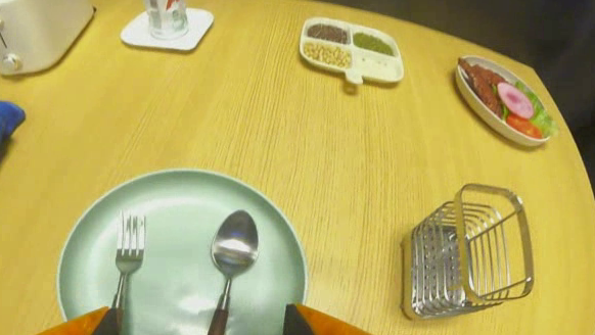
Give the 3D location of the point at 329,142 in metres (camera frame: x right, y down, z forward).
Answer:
(0.033, -0.029, 0.336)

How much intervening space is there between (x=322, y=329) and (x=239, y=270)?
0.400 feet

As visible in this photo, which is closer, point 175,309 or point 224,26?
point 175,309

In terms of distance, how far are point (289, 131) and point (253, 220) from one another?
12.3 cm

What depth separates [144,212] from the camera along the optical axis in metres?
0.24

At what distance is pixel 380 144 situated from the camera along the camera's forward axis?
0.35 meters

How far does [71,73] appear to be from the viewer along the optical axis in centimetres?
34.2

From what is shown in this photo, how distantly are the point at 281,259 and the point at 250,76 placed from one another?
0.25 metres

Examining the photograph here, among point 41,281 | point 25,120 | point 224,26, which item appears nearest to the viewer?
point 41,281

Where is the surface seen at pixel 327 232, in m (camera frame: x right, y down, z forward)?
(0.027, 0.062, 0.278)

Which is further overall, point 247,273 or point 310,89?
point 310,89

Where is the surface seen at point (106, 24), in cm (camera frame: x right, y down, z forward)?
(-27.8, -26.6, 41.7)

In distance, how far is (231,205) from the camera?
256 millimetres

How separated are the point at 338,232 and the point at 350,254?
0.02 meters

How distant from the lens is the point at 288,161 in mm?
313

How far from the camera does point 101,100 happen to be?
1.054 feet

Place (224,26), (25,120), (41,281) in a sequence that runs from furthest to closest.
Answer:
1. (224,26)
2. (25,120)
3. (41,281)

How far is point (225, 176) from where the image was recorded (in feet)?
0.81

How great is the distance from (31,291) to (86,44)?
388 mm

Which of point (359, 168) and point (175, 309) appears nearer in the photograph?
point (175, 309)

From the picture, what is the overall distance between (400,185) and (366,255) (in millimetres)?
90

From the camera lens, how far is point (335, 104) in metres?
0.37

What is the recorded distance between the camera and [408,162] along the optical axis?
340 mm
